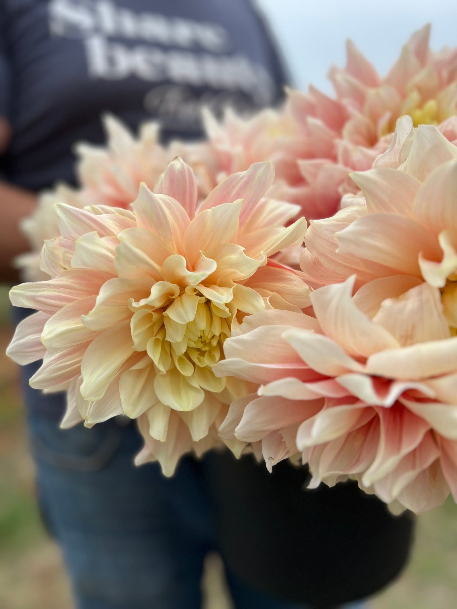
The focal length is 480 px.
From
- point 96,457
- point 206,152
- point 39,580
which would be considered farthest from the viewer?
point 39,580

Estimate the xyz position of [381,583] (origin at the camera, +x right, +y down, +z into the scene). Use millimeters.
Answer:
(115, 210, 361)

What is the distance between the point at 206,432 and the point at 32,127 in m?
0.52

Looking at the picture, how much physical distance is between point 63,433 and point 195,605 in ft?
0.99

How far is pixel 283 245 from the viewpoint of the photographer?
0.66 feet

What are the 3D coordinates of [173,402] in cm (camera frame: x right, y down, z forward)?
(-2, 4, 20)

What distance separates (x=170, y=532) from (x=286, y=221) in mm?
505

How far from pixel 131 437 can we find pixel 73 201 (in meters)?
0.32

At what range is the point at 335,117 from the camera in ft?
0.92

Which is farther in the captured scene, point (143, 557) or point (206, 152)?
point (143, 557)

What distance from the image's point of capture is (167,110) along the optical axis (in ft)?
2.08

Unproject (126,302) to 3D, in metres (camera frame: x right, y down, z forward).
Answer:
(-0.04, 0.00, 0.20)

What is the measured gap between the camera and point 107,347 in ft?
0.67

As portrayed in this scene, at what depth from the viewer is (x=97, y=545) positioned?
0.59m

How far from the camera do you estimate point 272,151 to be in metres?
0.29

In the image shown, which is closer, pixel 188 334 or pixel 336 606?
pixel 188 334

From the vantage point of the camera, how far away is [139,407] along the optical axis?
0.68 feet

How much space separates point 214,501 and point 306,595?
11 centimetres

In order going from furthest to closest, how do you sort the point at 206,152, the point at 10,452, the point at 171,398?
1. the point at 10,452
2. the point at 206,152
3. the point at 171,398

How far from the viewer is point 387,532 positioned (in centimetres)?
33

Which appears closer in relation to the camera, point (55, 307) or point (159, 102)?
point (55, 307)

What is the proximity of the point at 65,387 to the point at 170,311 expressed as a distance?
0.23ft

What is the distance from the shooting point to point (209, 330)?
215mm
